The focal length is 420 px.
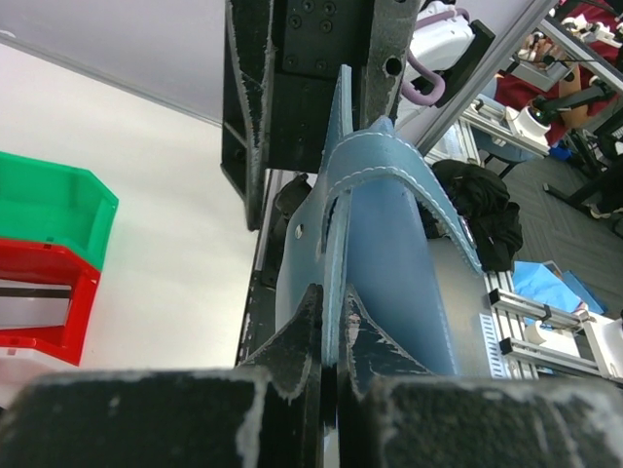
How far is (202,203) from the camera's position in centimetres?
71.5

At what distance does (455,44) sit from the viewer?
456mm

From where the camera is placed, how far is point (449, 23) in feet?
1.48

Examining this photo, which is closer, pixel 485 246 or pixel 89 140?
pixel 89 140

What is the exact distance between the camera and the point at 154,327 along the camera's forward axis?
56.5 cm

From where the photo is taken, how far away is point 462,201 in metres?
0.90

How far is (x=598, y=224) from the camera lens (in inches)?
130.73

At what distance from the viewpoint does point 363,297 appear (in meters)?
0.12

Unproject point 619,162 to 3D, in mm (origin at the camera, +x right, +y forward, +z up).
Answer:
(2537, 3292, 590)

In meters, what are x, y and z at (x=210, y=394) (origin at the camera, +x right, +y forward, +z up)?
(-0.008, 0.034, -0.013)

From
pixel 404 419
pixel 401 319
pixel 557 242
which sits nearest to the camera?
pixel 404 419

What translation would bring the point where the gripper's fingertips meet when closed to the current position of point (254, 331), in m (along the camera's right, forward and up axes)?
(-0.089, 0.469, -0.123)

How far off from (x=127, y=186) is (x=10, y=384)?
31.5 centimetres

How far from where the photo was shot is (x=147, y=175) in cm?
70.2

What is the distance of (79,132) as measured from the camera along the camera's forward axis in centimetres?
69.3

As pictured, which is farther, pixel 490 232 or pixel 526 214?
pixel 526 214

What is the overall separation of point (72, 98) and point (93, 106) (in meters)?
0.03

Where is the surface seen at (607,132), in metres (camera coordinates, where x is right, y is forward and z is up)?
(2.823, 3.816, 0.969)

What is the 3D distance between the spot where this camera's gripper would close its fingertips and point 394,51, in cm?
11.0

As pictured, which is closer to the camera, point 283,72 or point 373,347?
point 373,347

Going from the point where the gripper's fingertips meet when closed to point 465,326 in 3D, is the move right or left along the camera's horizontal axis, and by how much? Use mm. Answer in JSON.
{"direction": "right", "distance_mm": 292}

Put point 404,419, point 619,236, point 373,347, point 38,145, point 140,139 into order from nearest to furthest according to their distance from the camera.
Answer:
point 404,419, point 373,347, point 38,145, point 140,139, point 619,236

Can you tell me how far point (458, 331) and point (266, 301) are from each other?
14.92 inches

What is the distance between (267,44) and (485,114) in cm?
142.5

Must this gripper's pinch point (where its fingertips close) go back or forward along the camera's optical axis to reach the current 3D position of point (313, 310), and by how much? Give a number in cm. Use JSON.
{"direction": "back", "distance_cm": 3.6}

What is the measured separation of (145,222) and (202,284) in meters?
0.13

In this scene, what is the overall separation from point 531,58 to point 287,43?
0.96m
